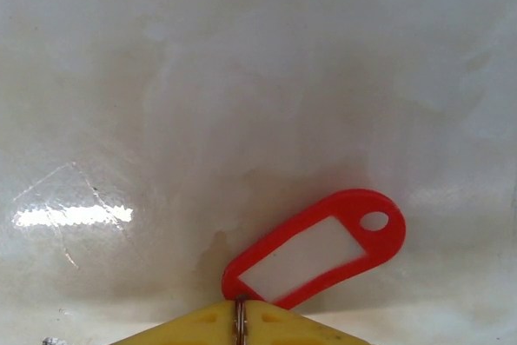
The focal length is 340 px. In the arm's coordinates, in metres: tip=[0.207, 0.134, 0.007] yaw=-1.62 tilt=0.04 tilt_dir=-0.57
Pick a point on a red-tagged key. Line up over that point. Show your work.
Red-tagged key: pixel (336, 240)
Spot straight below the gripper: (241, 309)
Gap right in the picture ≈ 0.024 m
Gap up in the picture ≈ 0.023 m
Picture right, in the arm's axes = (cos(yaw), sin(yaw)) = (cos(-1.62), sin(-1.62)) = (-0.049, -0.999)
Picture up, in the arm's axes = (-sin(yaw), cos(yaw)) = (0.999, -0.049)
Move = gap right × picture right + gap up × picture up = 0.024 × (-0.049, -0.999) + 0.023 × (0.999, -0.049) = (0.022, -0.025) m
Goal = tip + move = (0.207, 0.134) + (0.022, -0.025) = (0.229, 0.109) m
Length of the move = √(0.022² + (-0.025)²) = 0.033 m
Lined up already (within 0.02 m)? 0.033 ≥ 0.02, so no
